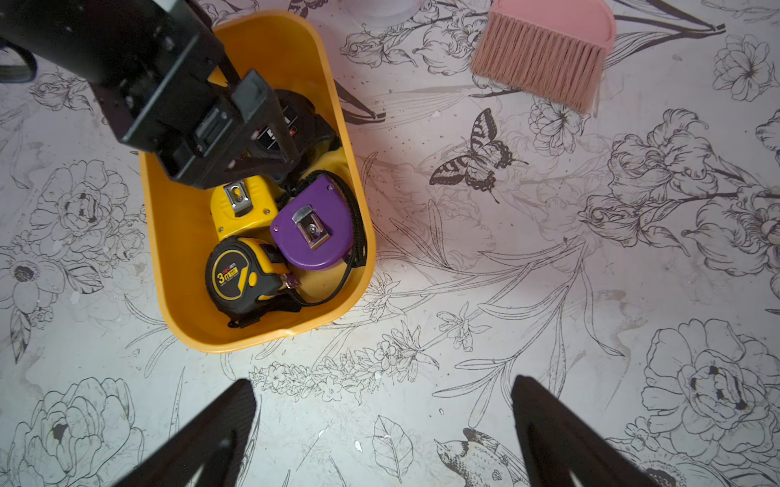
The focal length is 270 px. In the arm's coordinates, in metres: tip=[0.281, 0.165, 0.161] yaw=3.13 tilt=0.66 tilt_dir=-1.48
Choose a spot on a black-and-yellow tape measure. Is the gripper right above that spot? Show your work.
Black-and-yellow tape measure: at (241, 274)
Spot straight below the gripper: (398, 335)
Offset right in the picture ≈ -0.125 m
Offset up in the picture ≈ 0.048 m
Picture right, in the arm's axes = (cos(yaw), sin(yaw)) = (cos(3.13), sin(3.13)) = (-1.000, 0.012)
Picture up, in the arm's axes = (-sin(yaw), cos(yaw)) = (-0.012, -1.000)
Move = offset right × picture right + offset up × picture up = -0.125 × (-1.000, 0.012) + 0.048 × (-0.012, -1.000) = (0.124, -0.050) m
Target = tip + move = (0.281, 0.165) + (0.124, -0.050) = (0.405, 0.115) m
Distance to move = √(0.124² + (-0.050)²) = 0.134 m
Lined up (within 0.02 m)? 0.134 ≥ 0.02, so no
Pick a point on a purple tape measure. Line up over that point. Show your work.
Purple tape measure: at (314, 224)
Spot straight below the gripper: (398, 335)
Offset right in the picture ≈ -0.069 m
Offset up in the picture ≈ 0.087 m
Picture right, in the arm's axes = (cos(yaw), sin(yaw)) = (cos(3.13), sin(3.13)) = (-1.000, 0.012)
Picture up, in the arm's axes = (-sin(yaw), cos(yaw)) = (-0.012, -1.000)
Move = offset right × picture right + offset up × picture up = -0.069 × (-1.000, 0.012) + 0.087 × (-0.012, -1.000) = (0.068, -0.088) m
Target = tip + move = (0.281, 0.165) + (0.068, -0.088) = (0.349, 0.077) m
Distance to move = √(0.068² + (-0.088)²) = 0.111 m
Lined up to begin with (within 0.02 m)? 0.111 ≥ 0.02, so no
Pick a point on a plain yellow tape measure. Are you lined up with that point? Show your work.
Plain yellow tape measure: at (242, 207)
Spot straight below the gripper: (398, 335)
Offset right in the picture ≈ -0.137 m
Offset up in the picture ≈ 0.103 m
Picture right, in the arm's axes = (cos(yaw), sin(yaw)) = (cos(3.13), sin(3.13)) = (-1.000, 0.012)
Picture up, in the arm's axes = (-sin(yaw), cos(yaw)) = (-0.012, -1.000)
Move = offset right × picture right + offset up × picture up = -0.137 × (-1.000, 0.012) + 0.103 × (-0.012, -1.000) = (0.136, -0.105) m
Target = tip + move = (0.281, 0.165) + (0.136, -0.105) = (0.417, 0.060) m
Distance to move = √(0.136² + (-0.105)²) = 0.172 m
Lined up (within 0.02 m)? 0.172 ≥ 0.02, so no
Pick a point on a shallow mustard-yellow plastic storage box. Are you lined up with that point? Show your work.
Shallow mustard-yellow plastic storage box: at (169, 261)
Spot straight below the gripper: (398, 335)
Offset right in the picture ≈ -0.173 m
Offset up in the picture ≈ 0.055 m
Picture right, in the arm's axes = (cos(yaw), sin(yaw)) = (cos(3.13), sin(3.13)) = (-1.000, 0.012)
Picture up, in the arm's axes = (-sin(yaw), cos(yaw)) = (-0.012, -1.000)
Move = offset right × picture right + offset up × picture up = -0.173 × (-1.000, 0.012) + 0.055 × (-0.012, -1.000) = (0.172, -0.057) m
Target = tip + move = (0.281, 0.165) + (0.172, -0.057) = (0.453, 0.108) m
Distance to move = √(0.172² + (-0.057)²) = 0.181 m
Lined up (within 0.02 m)? 0.181 ≥ 0.02, so no
